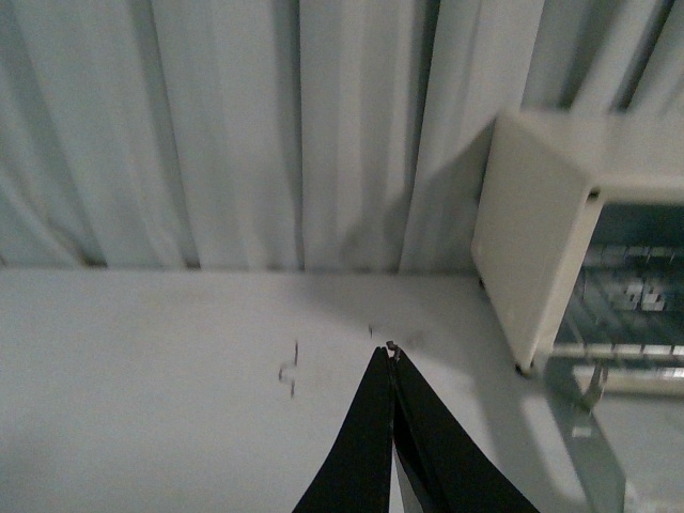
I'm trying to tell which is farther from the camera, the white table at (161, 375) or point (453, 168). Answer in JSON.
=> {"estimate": "point (453, 168)"}
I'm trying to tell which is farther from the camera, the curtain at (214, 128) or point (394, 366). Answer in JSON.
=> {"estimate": "curtain at (214, 128)"}
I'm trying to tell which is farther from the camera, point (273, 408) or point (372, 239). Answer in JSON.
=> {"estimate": "point (372, 239)"}
